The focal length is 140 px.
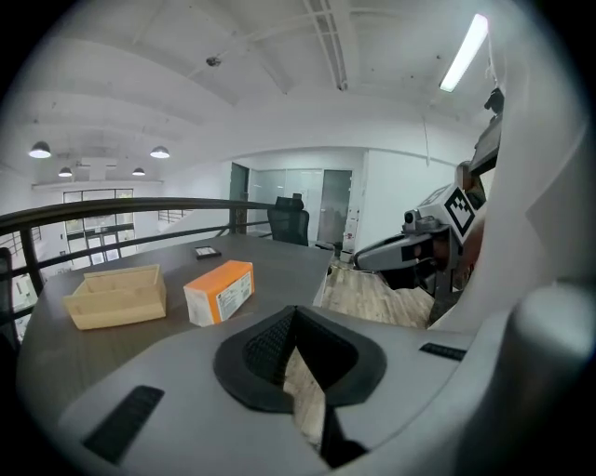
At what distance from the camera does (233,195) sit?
410.2cm

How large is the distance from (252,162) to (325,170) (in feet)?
7.67

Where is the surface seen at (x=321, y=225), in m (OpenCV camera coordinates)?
(0.777, -0.403, 4.214)

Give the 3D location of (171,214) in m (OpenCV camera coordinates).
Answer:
(-3.920, -0.772, 3.555)

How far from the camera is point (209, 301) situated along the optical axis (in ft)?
0.67

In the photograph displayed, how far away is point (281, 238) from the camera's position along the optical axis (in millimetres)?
1506

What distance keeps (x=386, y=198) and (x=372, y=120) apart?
138.2 cm

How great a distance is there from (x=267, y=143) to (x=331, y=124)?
1371 mm

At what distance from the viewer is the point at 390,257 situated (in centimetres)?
16.1

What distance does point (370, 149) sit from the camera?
6.595ft

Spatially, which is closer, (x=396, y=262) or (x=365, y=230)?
(x=396, y=262)

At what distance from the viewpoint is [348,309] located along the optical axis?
1308 millimetres

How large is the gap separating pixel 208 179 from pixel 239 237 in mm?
3722

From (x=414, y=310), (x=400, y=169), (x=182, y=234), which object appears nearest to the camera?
(x=182, y=234)

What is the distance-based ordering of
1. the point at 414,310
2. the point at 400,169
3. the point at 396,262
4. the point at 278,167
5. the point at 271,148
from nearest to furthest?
1. the point at 396,262
2. the point at 414,310
3. the point at 400,169
4. the point at 271,148
5. the point at 278,167

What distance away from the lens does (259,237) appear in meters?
1.03

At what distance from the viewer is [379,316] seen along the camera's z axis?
117.1 cm

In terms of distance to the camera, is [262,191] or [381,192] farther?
[262,191]

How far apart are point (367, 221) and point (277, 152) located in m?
2.36

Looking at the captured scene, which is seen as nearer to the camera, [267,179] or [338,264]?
[338,264]

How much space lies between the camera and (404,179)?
6.167 feet

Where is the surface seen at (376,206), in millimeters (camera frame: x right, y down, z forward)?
(1349, -535, 2139)

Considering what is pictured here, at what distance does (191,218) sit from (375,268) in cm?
271.0
